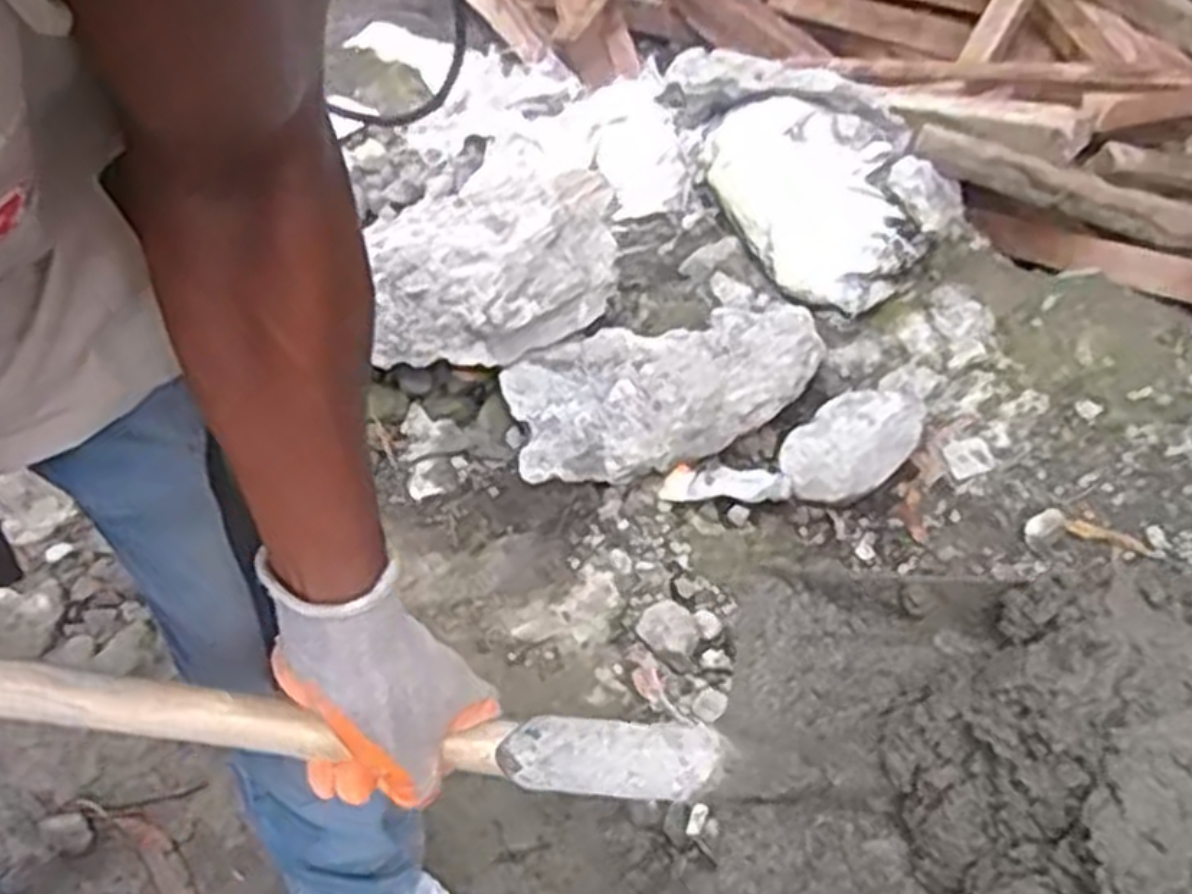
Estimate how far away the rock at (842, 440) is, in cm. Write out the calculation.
Edge pixels: (789, 497), (912, 395)
Actual size ~ 18.4 cm
Size in the image = sqrt((912 - 789)**2 + (497 - 395)**2) = 160 px
Focal length ~ 1100 px
Depth = focal length * actual size / size in the image = 1100 * 18.4 / 160 = 126.5 cm
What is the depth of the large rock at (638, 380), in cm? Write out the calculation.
Edge pixels: (518, 455), (820, 333)
Actual size ~ 39.1 cm
Size in the image = sqrt((820 - 518)**2 + (455 - 333)**2) = 326 px
Depth = focal length * actual size / size in the image = 1100 * 39.1 / 326 = 131.9 cm
